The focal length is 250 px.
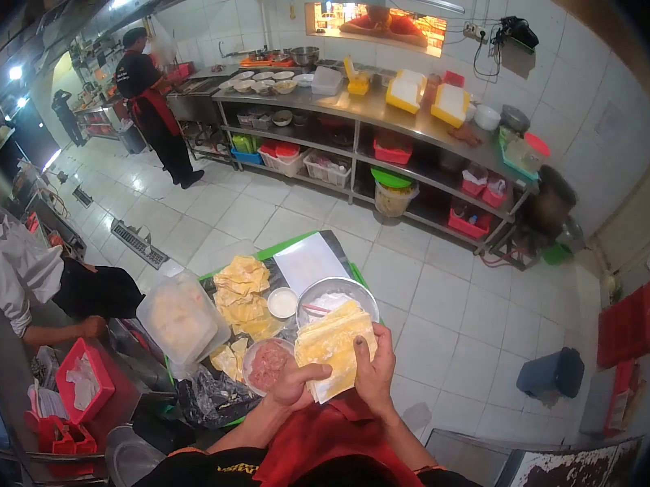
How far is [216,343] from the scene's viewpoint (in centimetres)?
62.4

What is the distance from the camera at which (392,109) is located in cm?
135.1

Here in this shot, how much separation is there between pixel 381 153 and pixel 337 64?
84.4cm

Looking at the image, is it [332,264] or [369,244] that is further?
[369,244]

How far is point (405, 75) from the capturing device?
1324mm

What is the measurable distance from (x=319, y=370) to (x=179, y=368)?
0.510 meters

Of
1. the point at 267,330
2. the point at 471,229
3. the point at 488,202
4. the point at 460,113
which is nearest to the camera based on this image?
the point at 267,330

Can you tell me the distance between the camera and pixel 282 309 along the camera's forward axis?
2.308 feet

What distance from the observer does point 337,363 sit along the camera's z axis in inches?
13.61

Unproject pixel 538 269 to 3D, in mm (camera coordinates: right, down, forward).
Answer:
(1941, 205, 1627)

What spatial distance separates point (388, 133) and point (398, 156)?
16.0cm

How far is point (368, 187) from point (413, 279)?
731 mm

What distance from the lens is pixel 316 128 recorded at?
5.440ft

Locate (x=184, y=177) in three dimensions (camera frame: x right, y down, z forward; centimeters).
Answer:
(-147.0, -70.9, 227.4)

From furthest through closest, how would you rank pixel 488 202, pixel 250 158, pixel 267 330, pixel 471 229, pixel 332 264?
pixel 250 158
pixel 471 229
pixel 488 202
pixel 332 264
pixel 267 330

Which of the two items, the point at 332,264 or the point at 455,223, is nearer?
the point at 332,264

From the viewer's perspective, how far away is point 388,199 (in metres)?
1.582

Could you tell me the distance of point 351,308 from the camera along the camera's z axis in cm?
37.9

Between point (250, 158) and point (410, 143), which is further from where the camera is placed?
point (250, 158)

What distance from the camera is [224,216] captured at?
2058 millimetres

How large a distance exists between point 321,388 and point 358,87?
1.645 m

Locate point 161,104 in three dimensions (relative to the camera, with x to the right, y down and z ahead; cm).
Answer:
(-134.8, -118.5, 150.5)

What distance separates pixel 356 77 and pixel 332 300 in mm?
1440
